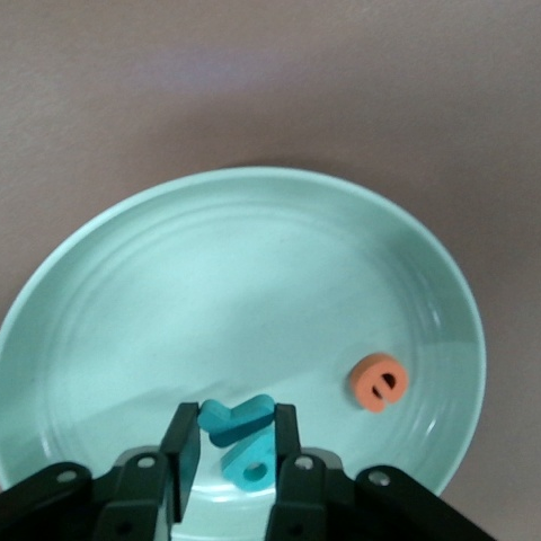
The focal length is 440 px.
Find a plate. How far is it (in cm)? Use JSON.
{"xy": [231, 286], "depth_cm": 18.1}
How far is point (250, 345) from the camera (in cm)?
19.0
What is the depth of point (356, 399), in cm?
20.3
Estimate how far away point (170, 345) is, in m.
0.184
